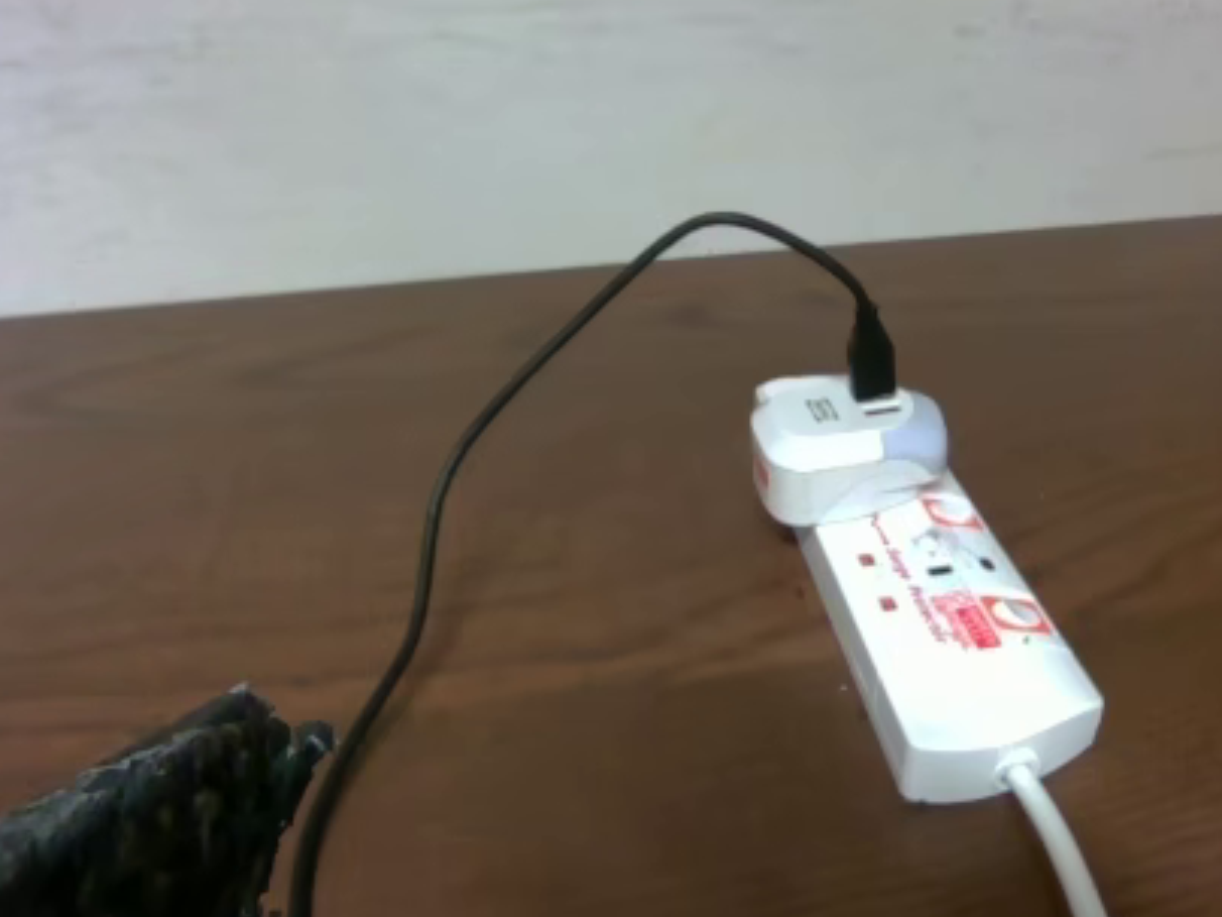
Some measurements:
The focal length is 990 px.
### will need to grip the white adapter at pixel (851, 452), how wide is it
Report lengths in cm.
7.0

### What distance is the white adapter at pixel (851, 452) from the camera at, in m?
0.343

